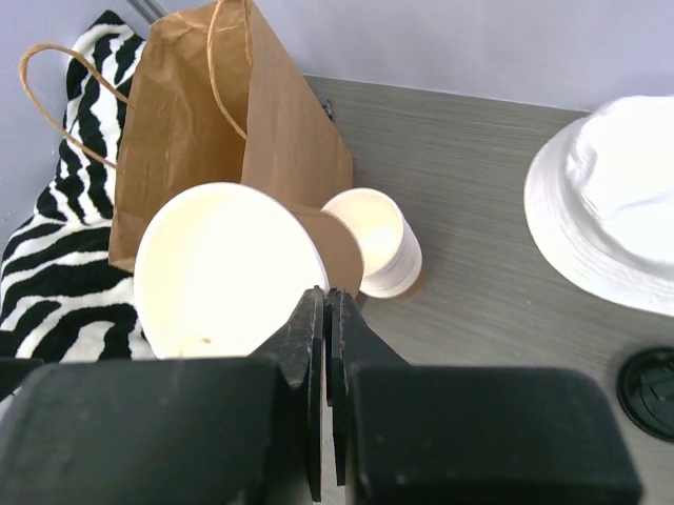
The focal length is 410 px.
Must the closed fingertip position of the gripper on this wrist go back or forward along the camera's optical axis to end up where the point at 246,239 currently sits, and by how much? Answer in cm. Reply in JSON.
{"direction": "forward", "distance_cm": 2.4}

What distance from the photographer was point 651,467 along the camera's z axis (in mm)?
404

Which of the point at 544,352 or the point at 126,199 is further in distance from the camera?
the point at 544,352

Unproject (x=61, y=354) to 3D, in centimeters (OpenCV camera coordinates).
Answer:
(-37.0, 13.6, 54.5)

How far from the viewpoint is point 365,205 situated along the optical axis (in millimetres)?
391

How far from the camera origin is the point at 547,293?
1.597 ft

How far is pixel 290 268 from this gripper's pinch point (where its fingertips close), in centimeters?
2.8

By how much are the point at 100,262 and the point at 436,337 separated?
1.481 feet

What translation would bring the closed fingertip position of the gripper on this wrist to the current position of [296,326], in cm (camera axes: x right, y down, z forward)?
(-0.8, 0.1, -4.4)

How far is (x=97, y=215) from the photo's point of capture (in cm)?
56.8

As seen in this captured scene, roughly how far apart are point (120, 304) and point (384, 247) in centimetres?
37.7

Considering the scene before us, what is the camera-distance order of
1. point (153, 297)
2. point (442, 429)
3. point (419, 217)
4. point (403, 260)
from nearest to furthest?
point (442, 429) → point (153, 297) → point (403, 260) → point (419, 217)

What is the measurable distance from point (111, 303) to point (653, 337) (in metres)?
0.645

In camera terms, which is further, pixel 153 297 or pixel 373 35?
pixel 373 35

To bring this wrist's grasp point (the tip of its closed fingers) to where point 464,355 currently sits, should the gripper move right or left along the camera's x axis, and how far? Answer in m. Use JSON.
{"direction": "right", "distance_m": 0.156}

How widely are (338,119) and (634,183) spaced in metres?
0.440

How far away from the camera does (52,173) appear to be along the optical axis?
69.7cm

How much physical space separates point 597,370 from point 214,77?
0.541m

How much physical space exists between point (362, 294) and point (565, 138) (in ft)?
1.067

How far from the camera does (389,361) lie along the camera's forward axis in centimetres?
8.4

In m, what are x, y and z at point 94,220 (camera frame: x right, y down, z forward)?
(-0.339, -0.044, 0.568)

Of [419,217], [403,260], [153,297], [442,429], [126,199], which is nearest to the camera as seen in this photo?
[442,429]

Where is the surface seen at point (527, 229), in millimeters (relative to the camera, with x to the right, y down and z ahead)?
(237, -28, 517)

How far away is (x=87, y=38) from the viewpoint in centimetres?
66.6

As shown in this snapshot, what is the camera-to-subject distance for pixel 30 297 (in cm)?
56.7

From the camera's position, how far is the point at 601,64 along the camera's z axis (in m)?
0.463

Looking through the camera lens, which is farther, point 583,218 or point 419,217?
point 419,217
